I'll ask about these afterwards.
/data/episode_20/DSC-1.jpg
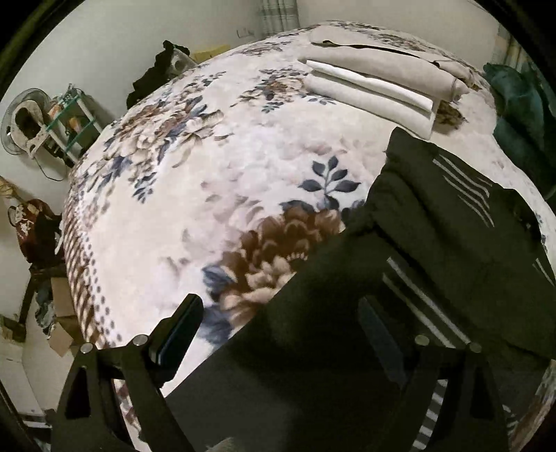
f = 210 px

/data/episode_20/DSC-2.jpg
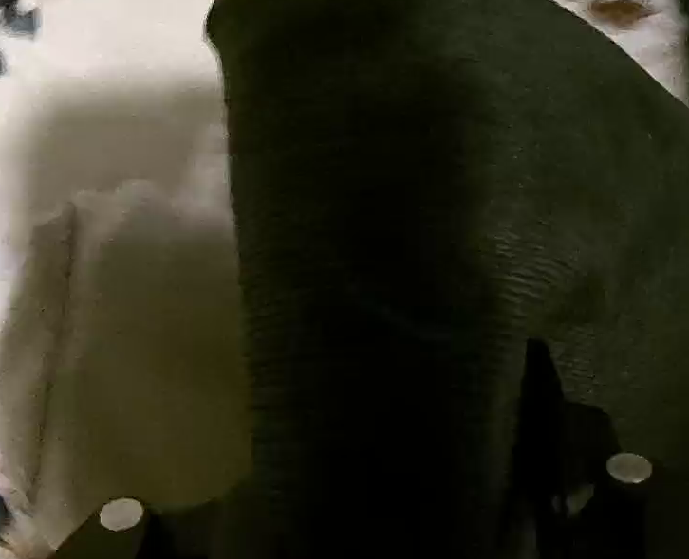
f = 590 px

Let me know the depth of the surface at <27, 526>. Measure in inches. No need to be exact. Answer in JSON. {"answer_in": 8}
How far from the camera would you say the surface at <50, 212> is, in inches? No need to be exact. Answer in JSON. {"answer_in": 9}
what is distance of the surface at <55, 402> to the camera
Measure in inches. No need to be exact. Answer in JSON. {"answer_in": 8}
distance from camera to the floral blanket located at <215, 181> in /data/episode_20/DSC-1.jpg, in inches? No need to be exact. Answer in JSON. {"answer_in": 10}
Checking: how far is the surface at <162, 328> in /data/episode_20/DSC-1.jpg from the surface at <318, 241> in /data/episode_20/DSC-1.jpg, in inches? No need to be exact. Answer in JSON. {"answer_in": 7}
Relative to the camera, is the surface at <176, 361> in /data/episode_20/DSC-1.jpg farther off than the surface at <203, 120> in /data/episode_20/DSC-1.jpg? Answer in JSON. {"answer": false}
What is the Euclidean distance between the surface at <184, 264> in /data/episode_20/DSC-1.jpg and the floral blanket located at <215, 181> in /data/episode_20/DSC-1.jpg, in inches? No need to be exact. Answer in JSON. {"answer_in": 5}
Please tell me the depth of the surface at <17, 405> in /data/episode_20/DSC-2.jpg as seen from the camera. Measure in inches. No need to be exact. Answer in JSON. {"answer_in": 8}
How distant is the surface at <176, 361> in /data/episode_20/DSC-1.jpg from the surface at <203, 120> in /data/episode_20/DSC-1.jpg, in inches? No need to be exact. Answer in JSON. {"answer_in": 15}
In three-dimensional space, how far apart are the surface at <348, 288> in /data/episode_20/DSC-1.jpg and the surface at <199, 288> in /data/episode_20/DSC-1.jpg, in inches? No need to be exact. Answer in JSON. {"answer_in": 6}
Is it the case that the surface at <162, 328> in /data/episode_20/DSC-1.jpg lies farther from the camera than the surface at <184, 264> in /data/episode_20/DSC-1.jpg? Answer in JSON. {"answer": false}
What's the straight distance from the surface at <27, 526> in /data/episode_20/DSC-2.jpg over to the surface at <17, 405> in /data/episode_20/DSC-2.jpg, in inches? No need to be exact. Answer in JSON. {"answer_in": 2}
